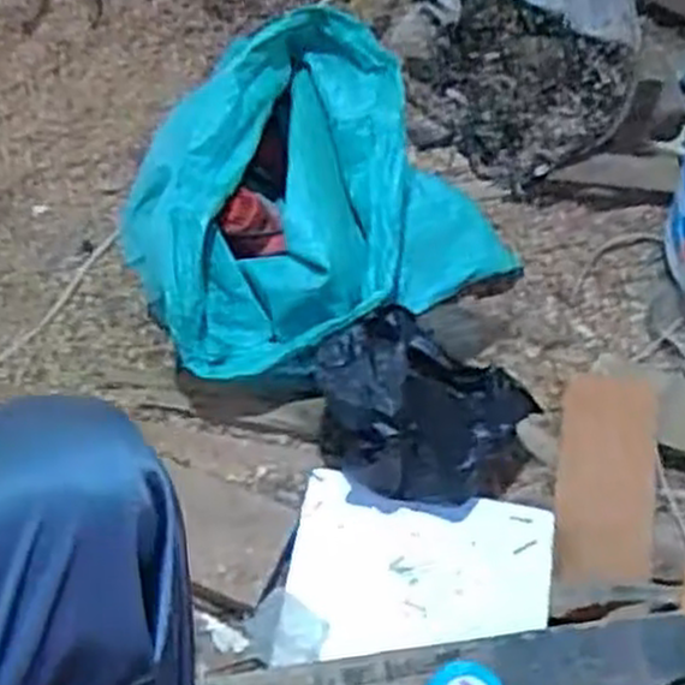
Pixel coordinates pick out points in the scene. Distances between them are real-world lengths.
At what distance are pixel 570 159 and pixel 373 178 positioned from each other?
28.9 centimetres

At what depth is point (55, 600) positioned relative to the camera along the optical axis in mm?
403

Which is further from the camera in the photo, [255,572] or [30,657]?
[255,572]

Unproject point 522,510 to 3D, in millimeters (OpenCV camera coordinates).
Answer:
(164, 153, 880)

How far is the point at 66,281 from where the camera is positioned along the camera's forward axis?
44.01 inches

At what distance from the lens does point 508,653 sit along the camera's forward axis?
0.74m

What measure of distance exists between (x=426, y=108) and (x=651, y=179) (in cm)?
30.0

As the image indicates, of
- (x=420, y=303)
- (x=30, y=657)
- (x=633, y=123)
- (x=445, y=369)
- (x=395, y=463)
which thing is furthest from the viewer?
(x=633, y=123)

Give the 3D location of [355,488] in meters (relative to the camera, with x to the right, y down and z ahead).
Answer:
(0.012, 0.134, 0.886)

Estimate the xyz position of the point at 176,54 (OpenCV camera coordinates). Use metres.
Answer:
(-0.229, -0.397, 1.305)

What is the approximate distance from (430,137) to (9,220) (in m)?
0.55

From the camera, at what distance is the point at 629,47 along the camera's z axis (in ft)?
3.78

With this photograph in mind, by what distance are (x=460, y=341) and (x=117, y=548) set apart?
2.173ft

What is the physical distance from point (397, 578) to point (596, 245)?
1.672ft

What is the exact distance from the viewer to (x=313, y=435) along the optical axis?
37.60 inches

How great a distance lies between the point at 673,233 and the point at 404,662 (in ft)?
1.93

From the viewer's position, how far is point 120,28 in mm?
1347

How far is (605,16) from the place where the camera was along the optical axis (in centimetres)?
114.0

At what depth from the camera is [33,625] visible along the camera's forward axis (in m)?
0.40

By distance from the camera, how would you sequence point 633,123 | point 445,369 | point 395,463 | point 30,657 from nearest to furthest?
point 30,657 → point 395,463 → point 445,369 → point 633,123

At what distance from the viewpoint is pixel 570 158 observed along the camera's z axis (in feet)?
3.77

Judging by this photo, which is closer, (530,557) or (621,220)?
(530,557)

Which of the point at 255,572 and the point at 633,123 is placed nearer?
the point at 255,572
